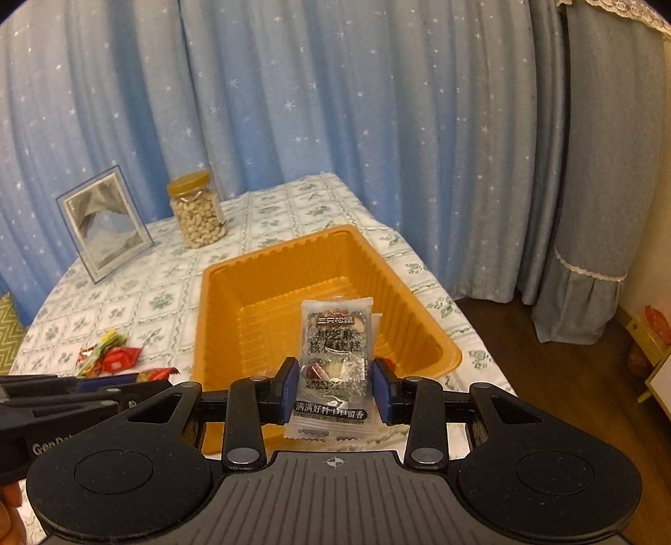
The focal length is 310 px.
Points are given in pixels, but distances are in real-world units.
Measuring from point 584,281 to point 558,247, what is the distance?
0.573 ft

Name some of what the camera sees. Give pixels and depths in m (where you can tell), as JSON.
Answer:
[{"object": "clear grey-and-white snack packet", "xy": [335, 353]}, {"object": "orange tray", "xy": [217, 302], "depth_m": 0.361}, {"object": "low cabinet", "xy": [654, 348]}]

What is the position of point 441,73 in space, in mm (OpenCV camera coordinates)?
(325, -656, 743)

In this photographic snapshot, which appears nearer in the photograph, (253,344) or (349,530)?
(349,530)

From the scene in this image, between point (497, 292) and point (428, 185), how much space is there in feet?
2.293

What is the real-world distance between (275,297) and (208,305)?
0.352ft

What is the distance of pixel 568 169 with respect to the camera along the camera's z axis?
2.707 feet

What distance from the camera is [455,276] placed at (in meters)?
1.311

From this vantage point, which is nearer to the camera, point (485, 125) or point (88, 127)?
point (88, 127)

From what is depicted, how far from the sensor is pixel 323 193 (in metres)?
0.699

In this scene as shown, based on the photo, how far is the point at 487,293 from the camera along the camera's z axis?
133.2 centimetres

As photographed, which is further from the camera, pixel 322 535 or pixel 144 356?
pixel 144 356

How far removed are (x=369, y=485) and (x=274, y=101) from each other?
2.904 ft

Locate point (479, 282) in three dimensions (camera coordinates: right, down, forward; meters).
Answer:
(0.658, -0.036, 1.314)

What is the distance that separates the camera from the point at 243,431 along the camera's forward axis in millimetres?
66

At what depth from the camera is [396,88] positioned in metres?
0.783

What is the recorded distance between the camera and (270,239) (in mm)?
558

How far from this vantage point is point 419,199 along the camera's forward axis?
3.170 ft
